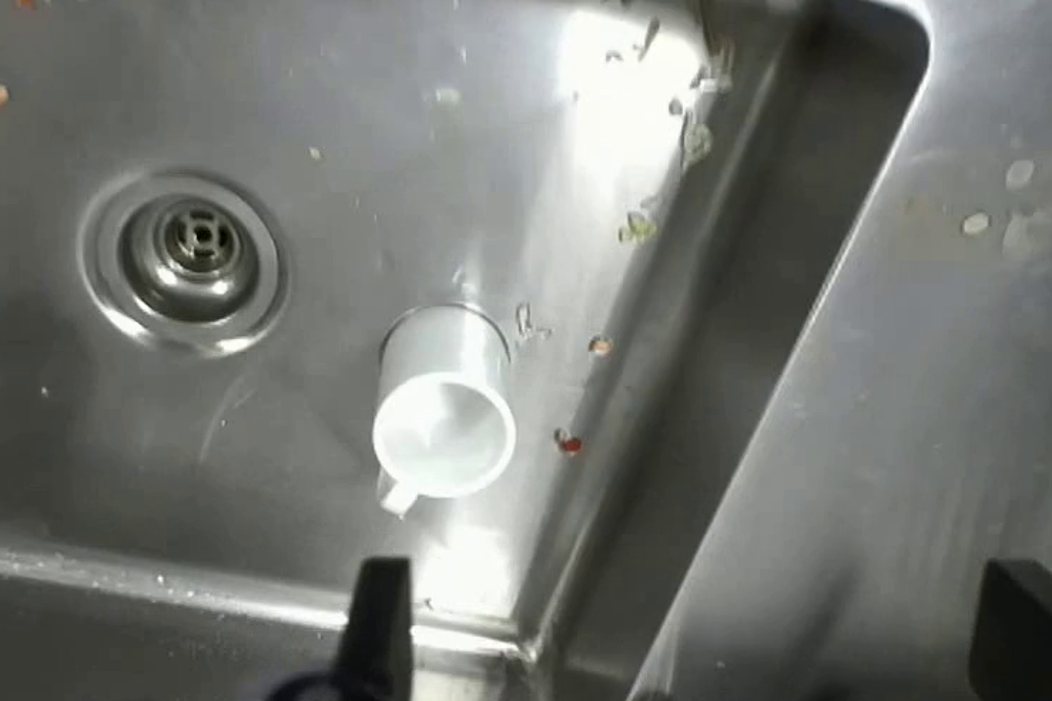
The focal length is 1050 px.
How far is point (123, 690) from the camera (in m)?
0.695
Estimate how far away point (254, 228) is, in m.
0.638
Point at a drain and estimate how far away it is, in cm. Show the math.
Pixel: (178, 244)
Edges: (84, 264), (281, 264)
Size in the image = 281 − 84 = 197 px
Actual size ≈ 12.0 cm
Depth = focal length × actual size / size in the image = 1050 × 12.0 / 197 = 64.0 cm
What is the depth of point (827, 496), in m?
0.562
